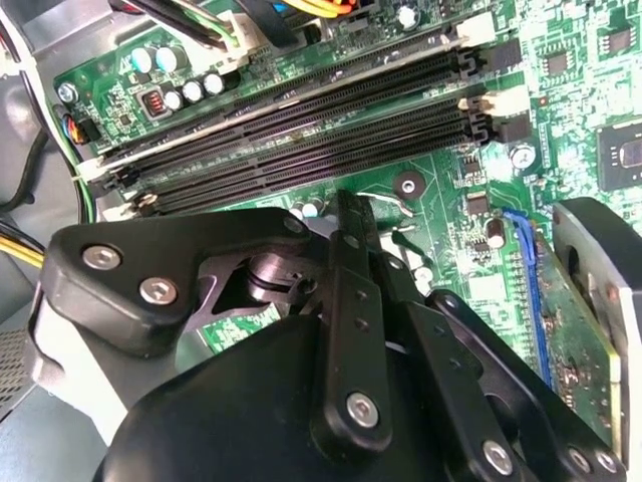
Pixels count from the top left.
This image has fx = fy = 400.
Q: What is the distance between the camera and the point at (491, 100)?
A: I'd say 0.114 metres.
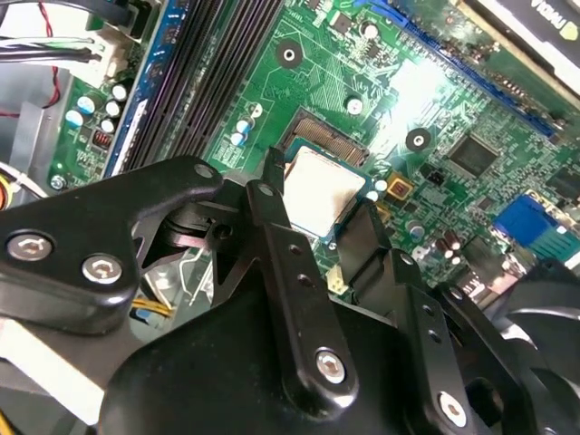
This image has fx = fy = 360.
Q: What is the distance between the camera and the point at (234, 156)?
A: I'd say 0.185 metres.
